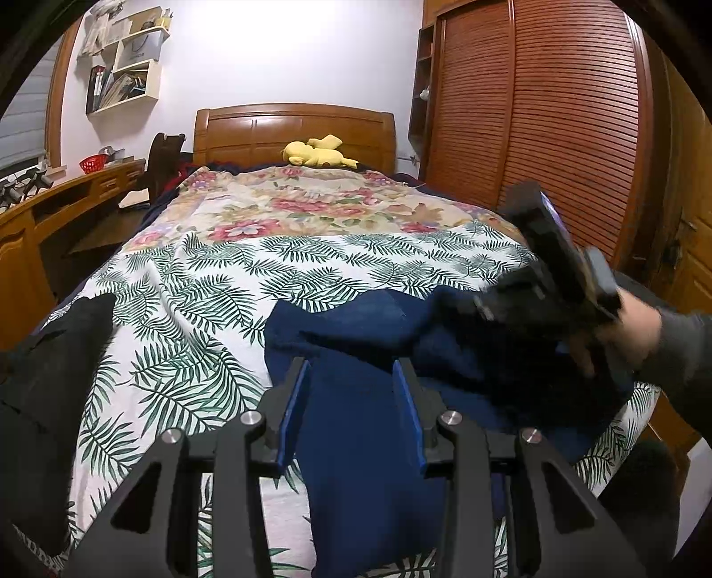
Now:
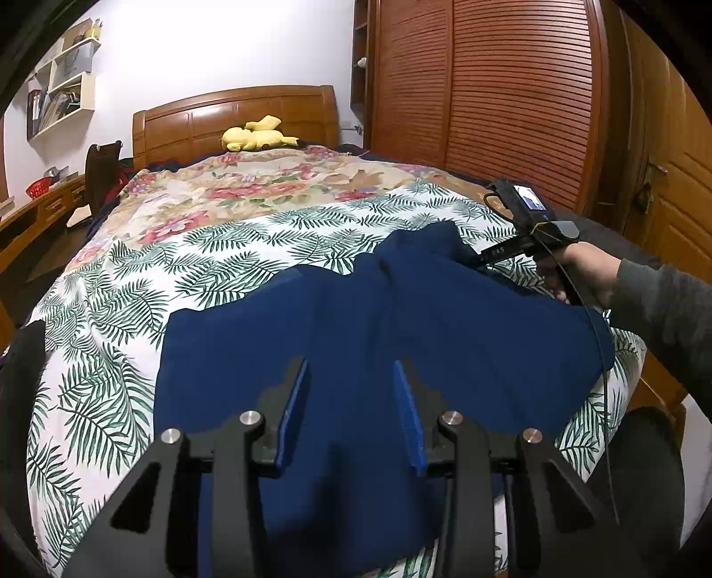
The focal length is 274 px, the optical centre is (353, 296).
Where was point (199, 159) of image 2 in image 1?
[260, 166]
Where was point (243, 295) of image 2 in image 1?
[332, 306]
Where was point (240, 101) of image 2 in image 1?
[303, 116]
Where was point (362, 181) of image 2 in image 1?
[424, 215]
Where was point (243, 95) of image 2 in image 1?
[306, 111]
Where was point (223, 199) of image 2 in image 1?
[290, 211]
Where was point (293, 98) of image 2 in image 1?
[355, 121]
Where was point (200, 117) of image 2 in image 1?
[263, 125]
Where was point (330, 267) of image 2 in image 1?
[409, 293]
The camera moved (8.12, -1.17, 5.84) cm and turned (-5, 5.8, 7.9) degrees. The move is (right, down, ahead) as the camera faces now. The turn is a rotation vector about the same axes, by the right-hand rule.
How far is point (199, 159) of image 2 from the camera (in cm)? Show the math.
Match in image 1: (260, 166)
Lens distortion: too large to triangulate
Depth by eye ≈ 129.0 cm
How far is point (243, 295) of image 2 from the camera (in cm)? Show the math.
Match in image 1: (332, 306)
Lens distortion: too large to triangulate
Depth by eye ≈ 37.0 cm
